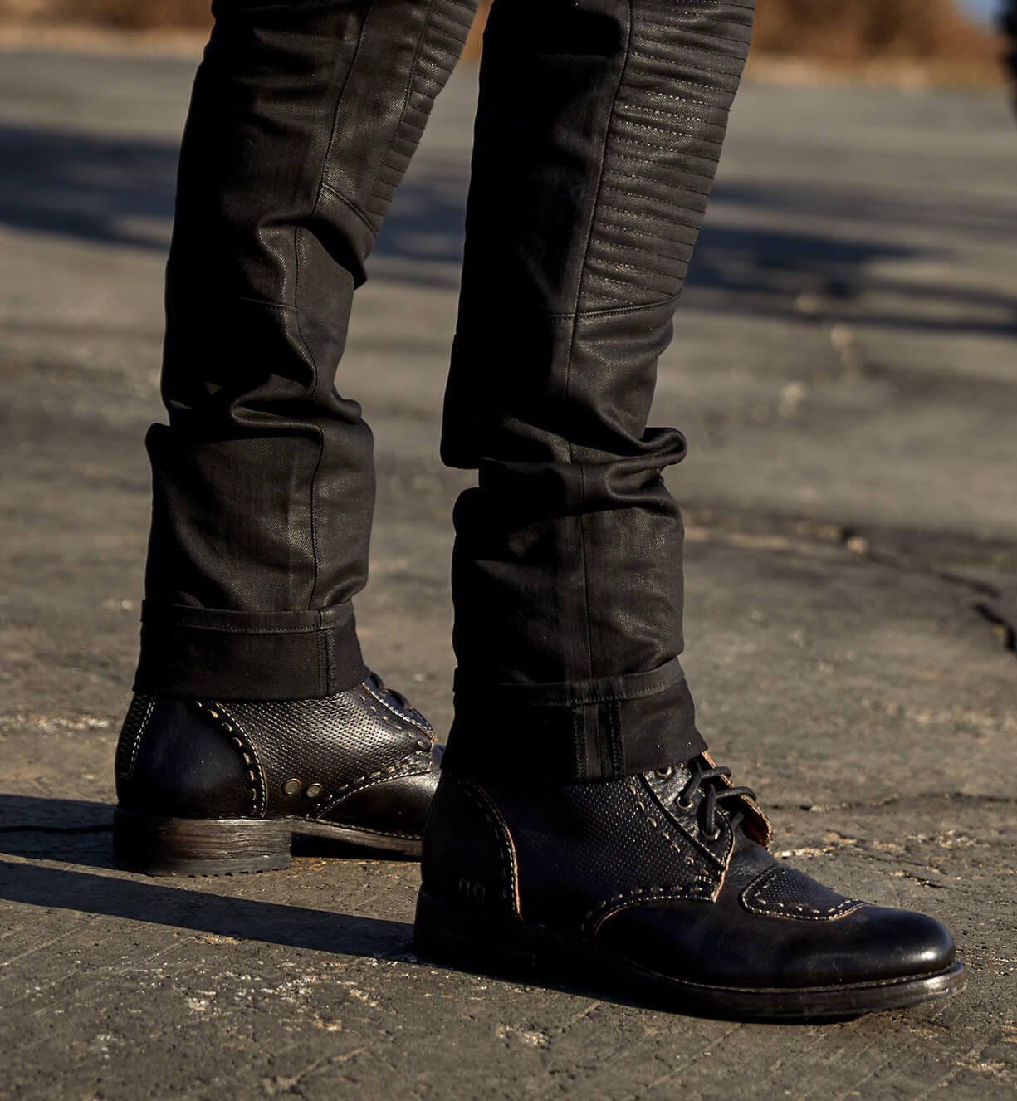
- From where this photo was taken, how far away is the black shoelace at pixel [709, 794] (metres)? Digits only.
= 1.37
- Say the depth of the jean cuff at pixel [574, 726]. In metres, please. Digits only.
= 1.34
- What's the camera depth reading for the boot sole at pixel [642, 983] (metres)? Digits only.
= 1.34
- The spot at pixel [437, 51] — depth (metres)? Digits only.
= 1.48
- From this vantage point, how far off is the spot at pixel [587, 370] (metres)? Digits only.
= 1.31
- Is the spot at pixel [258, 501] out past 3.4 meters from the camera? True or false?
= false
